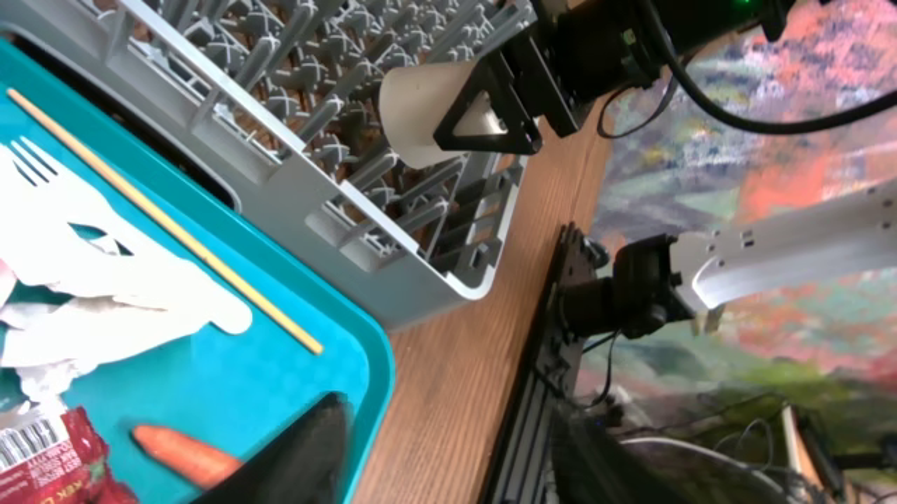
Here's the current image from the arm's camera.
Q1. How far off is the orange carrot from the fingertips in each gripper direction, in millimetres? Just the number. Use signs: + is right and up and forward.
A1. -140, -144, 105

Q2. Along the direction of approach, how far does the wooden stick lie ahead of the tips, in millimetres? Just the number.
A2. 196

Q3. Gripper frame: the red snack wrapper's up/down offset from the tool axis, in millimetres? Just the number. Positive means up.
A3. -103

